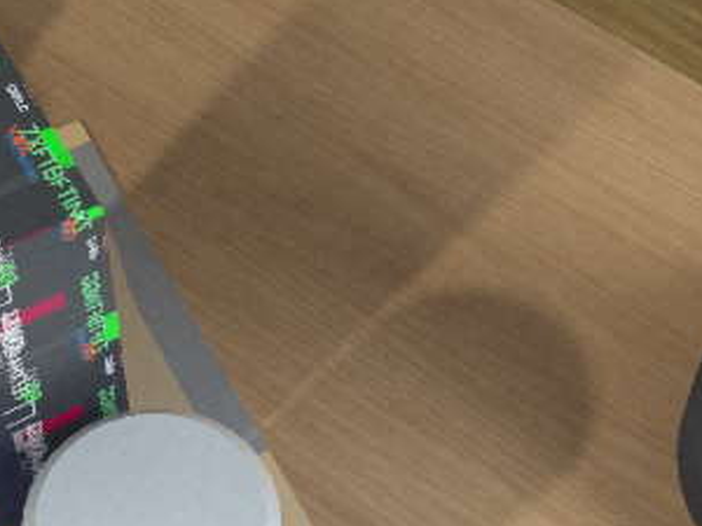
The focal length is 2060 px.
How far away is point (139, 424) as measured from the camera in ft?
1.981

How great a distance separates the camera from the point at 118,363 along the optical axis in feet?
1.986

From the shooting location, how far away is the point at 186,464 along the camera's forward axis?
597mm

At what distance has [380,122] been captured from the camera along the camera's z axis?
31.62 inches

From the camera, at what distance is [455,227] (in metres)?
0.778

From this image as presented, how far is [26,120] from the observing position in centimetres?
55.1
